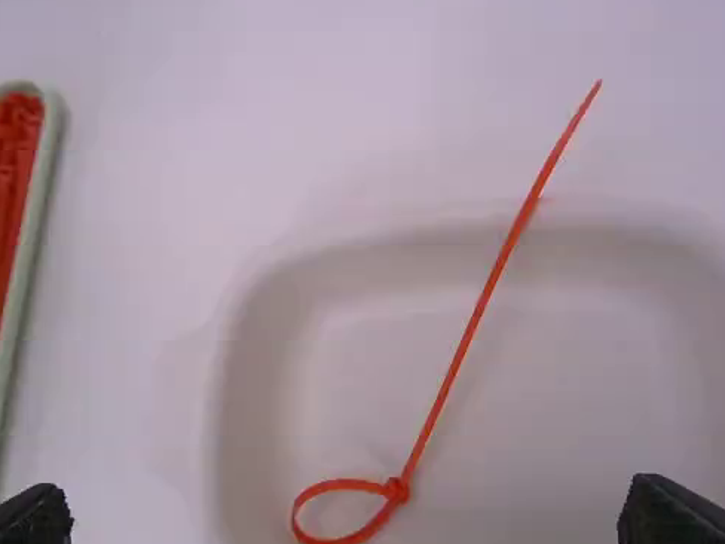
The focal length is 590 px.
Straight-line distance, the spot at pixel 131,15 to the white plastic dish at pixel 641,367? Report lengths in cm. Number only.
35.3
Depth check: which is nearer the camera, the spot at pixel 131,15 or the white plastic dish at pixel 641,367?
white plastic dish at pixel 641,367
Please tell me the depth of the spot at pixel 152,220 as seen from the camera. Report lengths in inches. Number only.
12.1
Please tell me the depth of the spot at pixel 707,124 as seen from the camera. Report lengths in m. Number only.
0.238
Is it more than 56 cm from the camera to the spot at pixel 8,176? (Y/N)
N
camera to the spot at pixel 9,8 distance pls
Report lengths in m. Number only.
0.413
